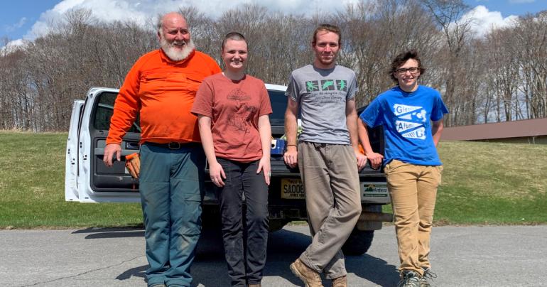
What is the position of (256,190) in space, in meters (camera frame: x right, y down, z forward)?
(-0.12, 0.33, 3.50)

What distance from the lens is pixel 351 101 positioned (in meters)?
3.73

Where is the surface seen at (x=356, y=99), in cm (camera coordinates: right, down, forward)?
(437, -232, 2619)

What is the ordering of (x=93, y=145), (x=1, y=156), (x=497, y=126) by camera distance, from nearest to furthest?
(x=93, y=145) < (x=1, y=156) < (x=497, y=126)

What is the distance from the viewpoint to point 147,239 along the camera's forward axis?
3.61 m

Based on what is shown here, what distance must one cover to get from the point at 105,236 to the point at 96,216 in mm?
3063

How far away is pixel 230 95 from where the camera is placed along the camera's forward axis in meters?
3.46

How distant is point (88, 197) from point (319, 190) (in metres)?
3.51

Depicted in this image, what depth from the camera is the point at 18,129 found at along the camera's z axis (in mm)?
28203

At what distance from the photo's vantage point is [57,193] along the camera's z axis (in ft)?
39.5

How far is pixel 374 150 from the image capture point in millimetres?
4699

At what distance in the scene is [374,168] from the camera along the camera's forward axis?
385 cm

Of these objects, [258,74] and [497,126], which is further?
[497,126]

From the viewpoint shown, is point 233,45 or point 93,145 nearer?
point 233,45

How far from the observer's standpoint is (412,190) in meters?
3.68

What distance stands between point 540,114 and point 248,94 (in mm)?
47594

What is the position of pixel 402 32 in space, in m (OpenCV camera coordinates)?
(7.80, -6.72, 30.27)

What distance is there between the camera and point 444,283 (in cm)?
402

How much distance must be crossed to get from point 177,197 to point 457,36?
3945cm

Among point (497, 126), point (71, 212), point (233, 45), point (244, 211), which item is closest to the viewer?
point (233, 45)

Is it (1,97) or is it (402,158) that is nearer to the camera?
(402,158)

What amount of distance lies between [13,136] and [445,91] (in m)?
28.3

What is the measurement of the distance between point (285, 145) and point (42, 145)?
645 inches
